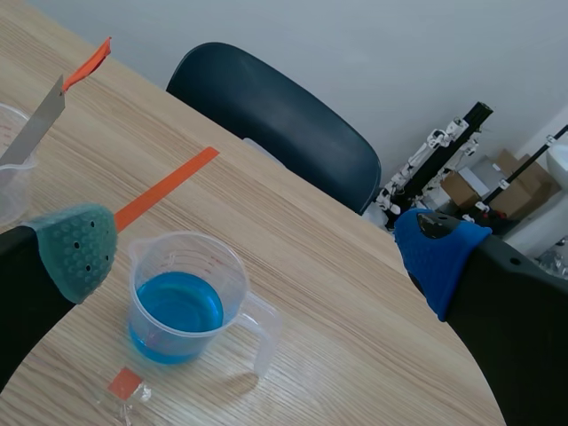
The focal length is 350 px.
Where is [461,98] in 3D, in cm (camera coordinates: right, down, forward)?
(77.5, -50.9, 154.8)

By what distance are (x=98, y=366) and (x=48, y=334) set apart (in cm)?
4.8

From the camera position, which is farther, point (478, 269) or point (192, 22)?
point (192, 22)

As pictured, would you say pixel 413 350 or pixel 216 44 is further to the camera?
pixel 216 44

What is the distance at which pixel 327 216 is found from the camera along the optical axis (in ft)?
1.772

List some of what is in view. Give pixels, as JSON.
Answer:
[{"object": "blue beaker", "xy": [182, 303]}]

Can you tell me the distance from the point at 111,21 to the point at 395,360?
1.112 metres

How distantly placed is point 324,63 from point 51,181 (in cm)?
108.0

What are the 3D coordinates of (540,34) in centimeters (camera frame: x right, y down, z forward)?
(104.1, -73.4, 141.9)

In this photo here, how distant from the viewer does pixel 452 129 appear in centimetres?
156.4

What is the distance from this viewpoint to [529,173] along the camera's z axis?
6.416 ft

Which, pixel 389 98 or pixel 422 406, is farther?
pixel 389 98

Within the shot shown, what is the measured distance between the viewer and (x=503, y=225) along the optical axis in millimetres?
2115

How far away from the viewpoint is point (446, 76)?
4.705 feet

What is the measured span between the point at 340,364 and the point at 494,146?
6.384ft

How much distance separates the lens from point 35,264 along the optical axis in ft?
0.257

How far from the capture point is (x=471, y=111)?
5.048 ft

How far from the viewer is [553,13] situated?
4.484 feet
